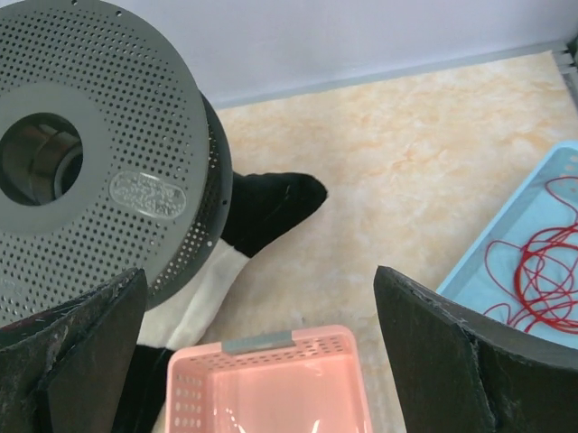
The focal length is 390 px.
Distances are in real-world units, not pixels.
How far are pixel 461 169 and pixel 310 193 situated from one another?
229 mm

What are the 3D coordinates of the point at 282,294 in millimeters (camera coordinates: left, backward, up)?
(10, -527, -105)

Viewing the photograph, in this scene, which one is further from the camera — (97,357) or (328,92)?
(328,92)

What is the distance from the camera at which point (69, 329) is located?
0.283ft

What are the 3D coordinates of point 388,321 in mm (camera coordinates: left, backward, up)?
(-34, -133, -36)

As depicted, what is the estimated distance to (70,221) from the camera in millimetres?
208

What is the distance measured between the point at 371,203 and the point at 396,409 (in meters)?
0.265

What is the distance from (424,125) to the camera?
1.974 ft

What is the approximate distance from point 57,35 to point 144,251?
0.142m

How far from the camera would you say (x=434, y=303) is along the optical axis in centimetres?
10.4

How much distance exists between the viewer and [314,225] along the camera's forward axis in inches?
22.28

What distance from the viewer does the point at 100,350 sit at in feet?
0.338

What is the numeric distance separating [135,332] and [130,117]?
13.3 cm

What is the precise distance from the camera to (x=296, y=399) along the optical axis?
1.500 ft

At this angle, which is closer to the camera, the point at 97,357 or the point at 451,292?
the point at 97,357

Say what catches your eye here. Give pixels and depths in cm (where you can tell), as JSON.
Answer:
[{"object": "tangled thin red wire", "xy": [574, 262]}, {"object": "spool", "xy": [51, 162], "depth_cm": 24.5}]

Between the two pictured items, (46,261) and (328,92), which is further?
(328,92)

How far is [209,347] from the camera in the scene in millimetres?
428
